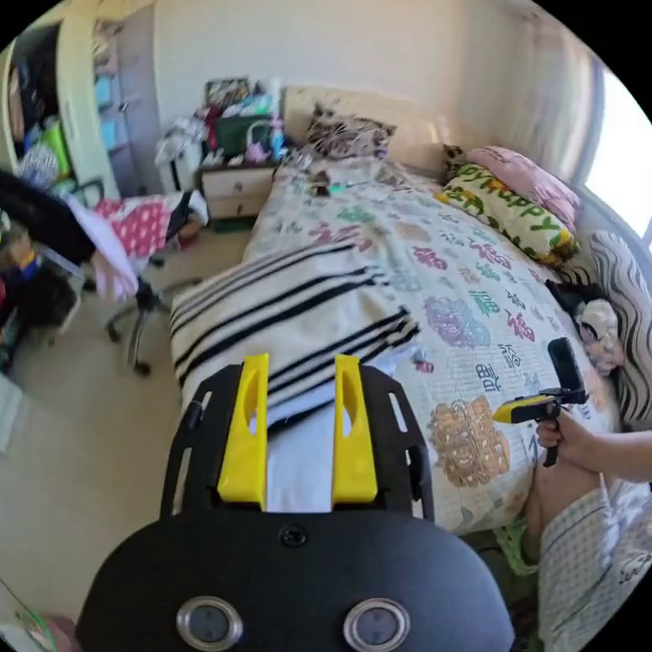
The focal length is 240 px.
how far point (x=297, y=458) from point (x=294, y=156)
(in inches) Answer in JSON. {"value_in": 70.5}
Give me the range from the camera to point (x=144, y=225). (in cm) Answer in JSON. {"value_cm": 54.9}
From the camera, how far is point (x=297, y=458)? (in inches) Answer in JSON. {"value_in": 10.6}
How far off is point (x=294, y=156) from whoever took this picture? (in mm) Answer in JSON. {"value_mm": 1420}
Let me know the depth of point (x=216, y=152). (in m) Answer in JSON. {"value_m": 1.390}
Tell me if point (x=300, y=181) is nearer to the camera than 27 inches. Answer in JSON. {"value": false}
